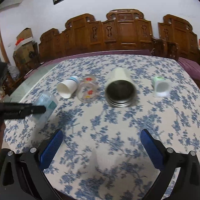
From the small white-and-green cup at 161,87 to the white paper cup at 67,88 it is 32.4 cm.
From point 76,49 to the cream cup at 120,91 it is 141.2 cm.
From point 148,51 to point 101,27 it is 74.2 cm.
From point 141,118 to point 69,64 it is 64.8 cm.
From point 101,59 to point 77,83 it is 34.9 cm.
